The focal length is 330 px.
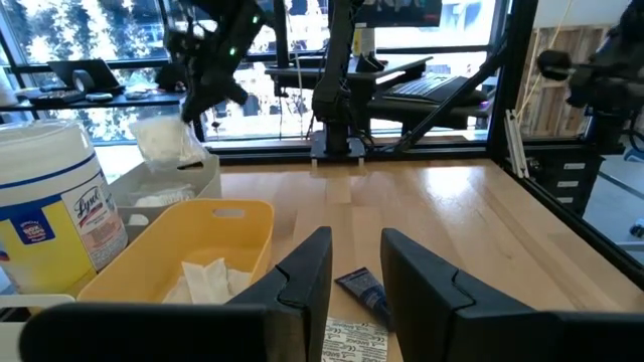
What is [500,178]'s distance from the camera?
65.5 centimetres

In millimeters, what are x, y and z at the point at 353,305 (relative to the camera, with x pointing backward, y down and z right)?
(-374, 140, 33)

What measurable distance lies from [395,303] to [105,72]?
2.59 m

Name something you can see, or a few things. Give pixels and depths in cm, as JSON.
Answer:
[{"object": "tube", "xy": [363, 292], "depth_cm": 37.5}]

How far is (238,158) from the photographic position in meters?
0.77

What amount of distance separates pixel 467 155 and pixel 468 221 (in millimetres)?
287

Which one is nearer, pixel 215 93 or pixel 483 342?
pixel 483 342

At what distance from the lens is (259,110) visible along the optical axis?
10.551 ft

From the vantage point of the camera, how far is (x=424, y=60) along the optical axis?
1.37 metres

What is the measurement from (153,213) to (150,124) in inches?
6.50

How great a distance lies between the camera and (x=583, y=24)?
2982 mm

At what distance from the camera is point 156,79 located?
7.169ft

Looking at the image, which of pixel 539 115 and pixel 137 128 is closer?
pixel 137 128

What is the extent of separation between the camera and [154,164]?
57.1 cm

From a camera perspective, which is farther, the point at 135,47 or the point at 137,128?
the point at 135,47

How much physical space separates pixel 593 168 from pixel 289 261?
916 mm

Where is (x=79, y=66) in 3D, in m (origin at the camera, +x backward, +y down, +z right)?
(-2.061, -0.751, -1.570)

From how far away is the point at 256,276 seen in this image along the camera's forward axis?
1.205 feet
